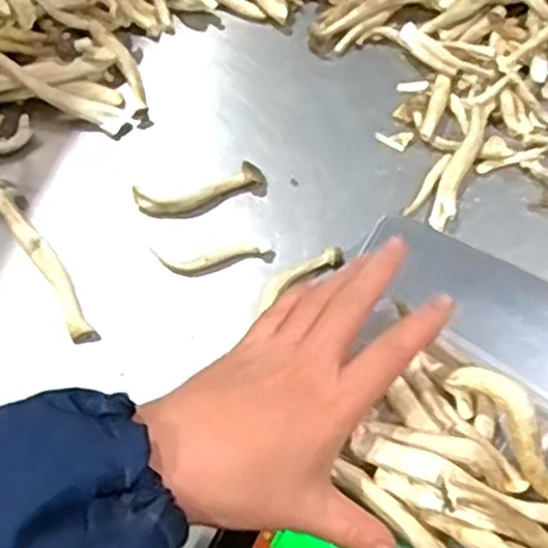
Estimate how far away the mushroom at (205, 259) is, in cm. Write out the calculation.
Edge pixels: (159, 262), (274, 253)
Physical size ≈ 7.9 cm
Size in the image = √((274 − 159)² + (262 − 253)²) = 115 px
Focal length ≈ 780 px
Distance = focal length × physical size ÷ size in the image = 780 × 7.9 ÷ 115 = 53.6 cm
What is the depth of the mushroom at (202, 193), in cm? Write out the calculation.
Edge pixels: (138, 206), (265, 177)
Physical size ≈ 9.2 cm
Size in the image = √((265 − 138)² + (206 − 177)²) = 130 px
Distance = focal length × physical size ÷ size in the image = 780 × 9.2 ÷ 130 = 55.2 cm
